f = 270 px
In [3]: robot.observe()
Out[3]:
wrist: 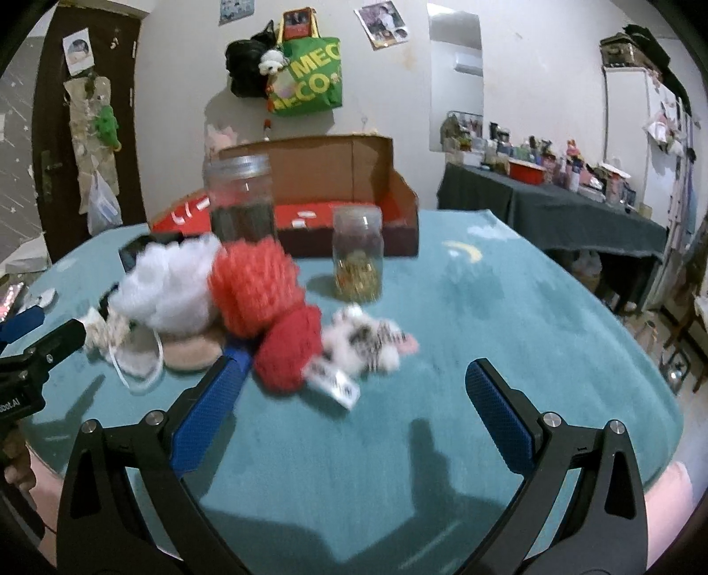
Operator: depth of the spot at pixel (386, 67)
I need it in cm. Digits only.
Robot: 100
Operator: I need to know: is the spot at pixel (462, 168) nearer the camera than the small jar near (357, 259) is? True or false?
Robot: False
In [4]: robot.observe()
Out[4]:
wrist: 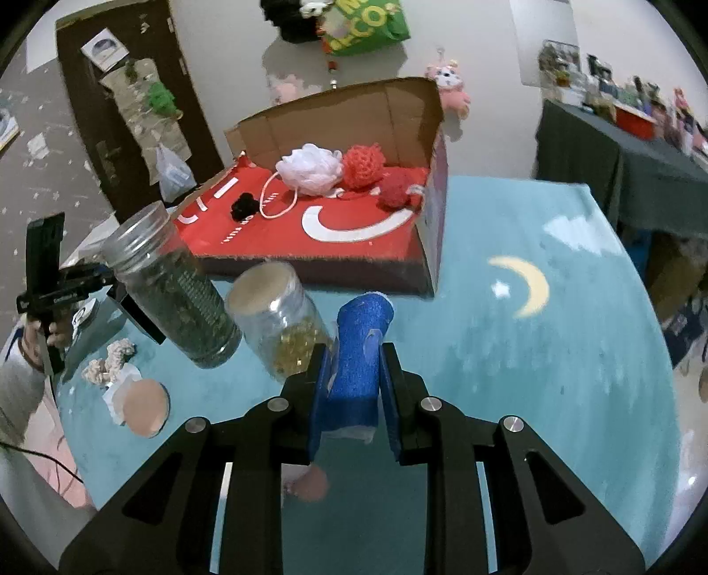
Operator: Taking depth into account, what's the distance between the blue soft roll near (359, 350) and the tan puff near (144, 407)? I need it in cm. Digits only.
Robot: 19
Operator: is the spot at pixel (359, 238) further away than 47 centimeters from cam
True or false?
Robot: False
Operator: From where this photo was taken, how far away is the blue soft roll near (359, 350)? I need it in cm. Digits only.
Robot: 12
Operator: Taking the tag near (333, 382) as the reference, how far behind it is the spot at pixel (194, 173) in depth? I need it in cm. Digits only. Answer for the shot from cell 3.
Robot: 113
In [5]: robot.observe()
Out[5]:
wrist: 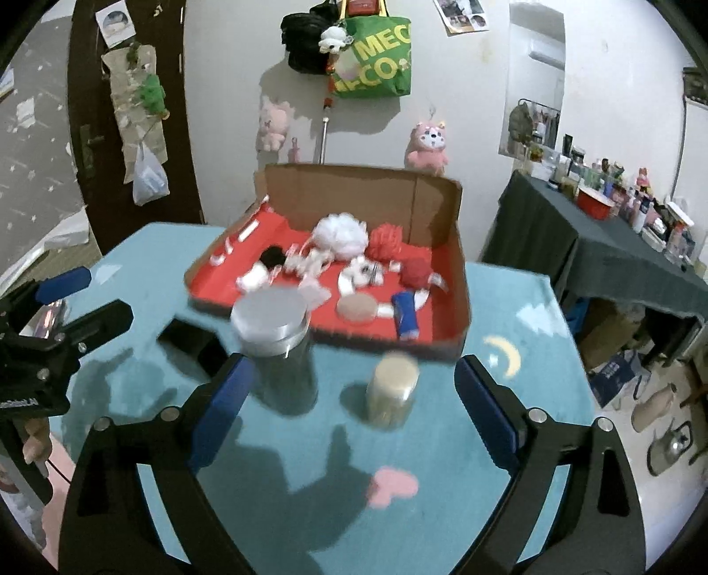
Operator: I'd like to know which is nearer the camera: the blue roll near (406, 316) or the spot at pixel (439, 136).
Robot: blue roll near (406, 316)
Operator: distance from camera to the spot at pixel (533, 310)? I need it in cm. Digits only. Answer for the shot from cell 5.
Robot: 36
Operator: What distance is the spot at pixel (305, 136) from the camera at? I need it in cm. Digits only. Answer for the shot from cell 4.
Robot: 39
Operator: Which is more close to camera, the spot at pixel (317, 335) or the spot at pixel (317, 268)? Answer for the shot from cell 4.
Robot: spot at pixel (317, 335)
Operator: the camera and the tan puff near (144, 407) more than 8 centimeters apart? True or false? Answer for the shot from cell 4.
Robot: True
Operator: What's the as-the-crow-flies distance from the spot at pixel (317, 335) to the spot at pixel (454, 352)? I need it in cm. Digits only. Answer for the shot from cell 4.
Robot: 8
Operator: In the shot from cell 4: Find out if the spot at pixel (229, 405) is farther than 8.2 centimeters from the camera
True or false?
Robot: True
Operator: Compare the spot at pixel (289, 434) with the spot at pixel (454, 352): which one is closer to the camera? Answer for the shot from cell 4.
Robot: spot at pixel (289, 434)
